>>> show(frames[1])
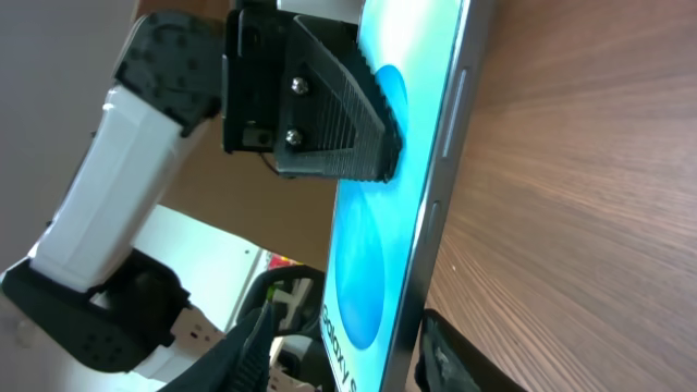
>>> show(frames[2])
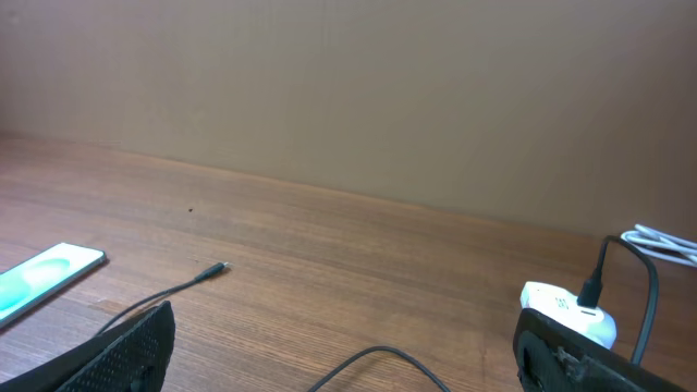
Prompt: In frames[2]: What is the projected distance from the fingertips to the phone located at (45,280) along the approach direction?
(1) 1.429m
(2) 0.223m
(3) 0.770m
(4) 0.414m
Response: 2

